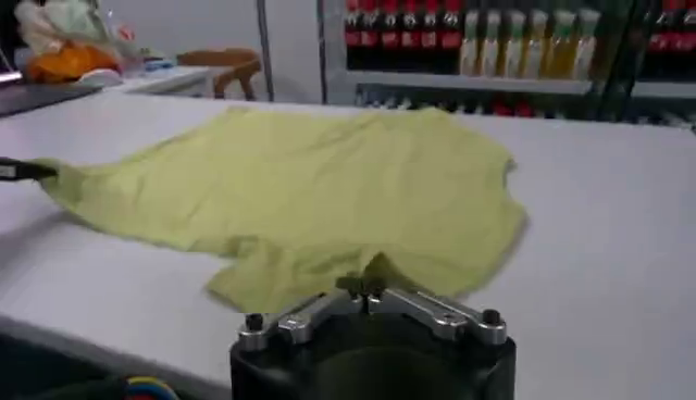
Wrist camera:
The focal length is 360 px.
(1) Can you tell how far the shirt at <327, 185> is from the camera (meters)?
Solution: Approx. 0.43 meters.
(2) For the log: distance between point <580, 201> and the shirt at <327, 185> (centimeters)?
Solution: Approx. 28 centimeters.
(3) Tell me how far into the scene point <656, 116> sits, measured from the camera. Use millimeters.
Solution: Approx. 1274 millimeters.
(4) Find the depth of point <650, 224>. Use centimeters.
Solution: Approx. 34 centimeters.
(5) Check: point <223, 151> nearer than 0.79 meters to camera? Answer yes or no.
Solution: Yes.
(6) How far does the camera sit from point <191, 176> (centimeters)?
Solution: Approx. 46 centimeters.
